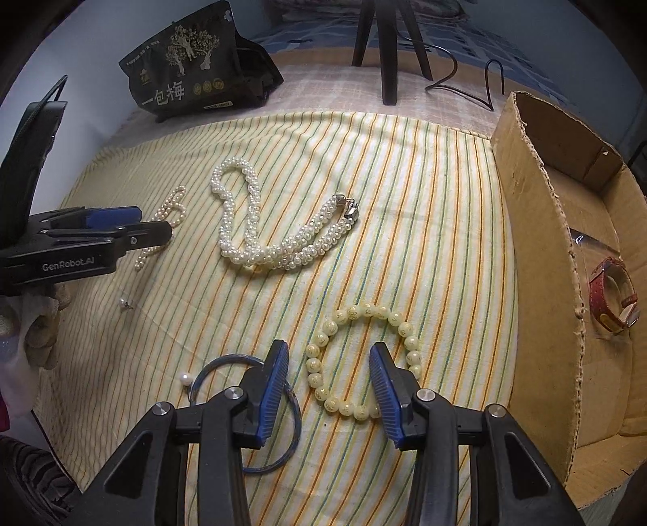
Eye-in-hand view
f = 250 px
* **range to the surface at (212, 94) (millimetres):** 213
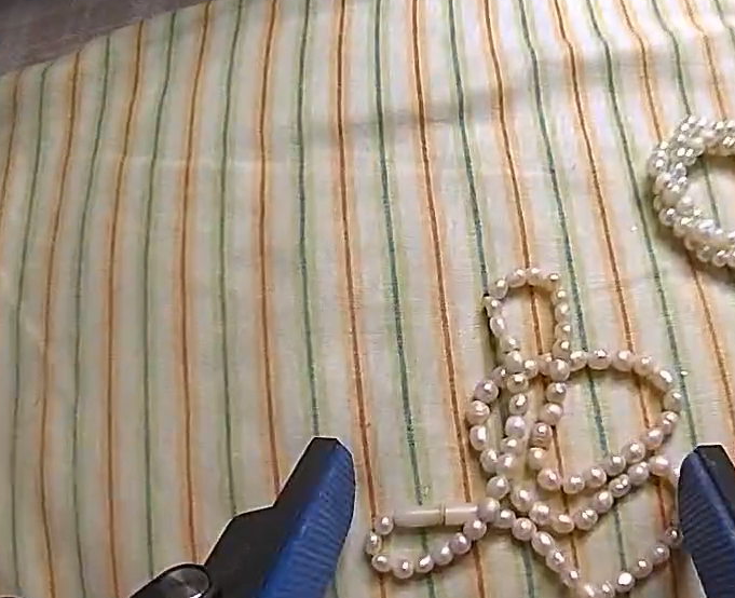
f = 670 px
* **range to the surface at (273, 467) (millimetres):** 129
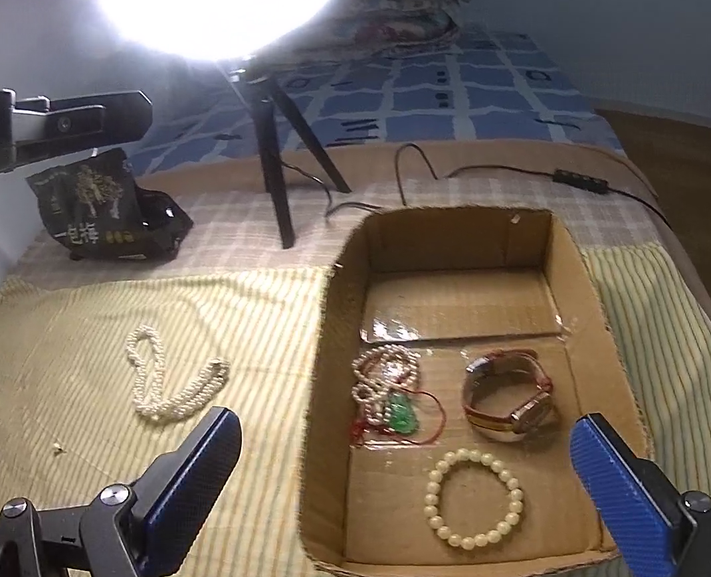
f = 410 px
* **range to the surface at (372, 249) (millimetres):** 346
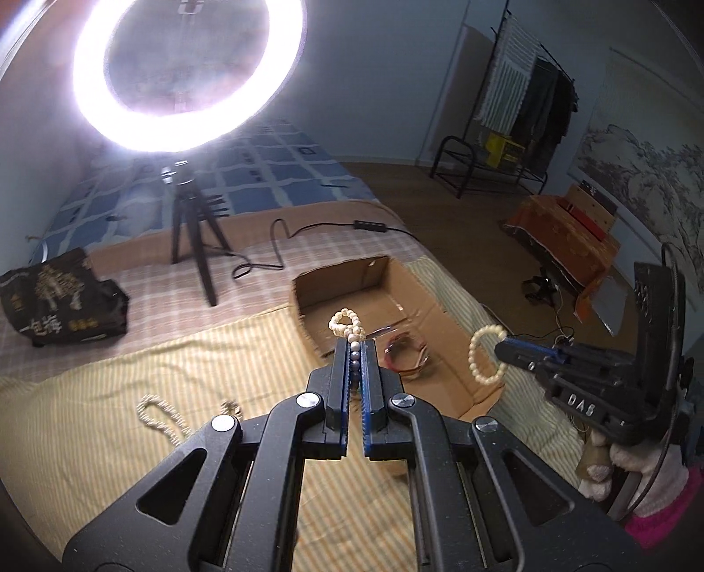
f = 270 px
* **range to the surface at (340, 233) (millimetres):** 536
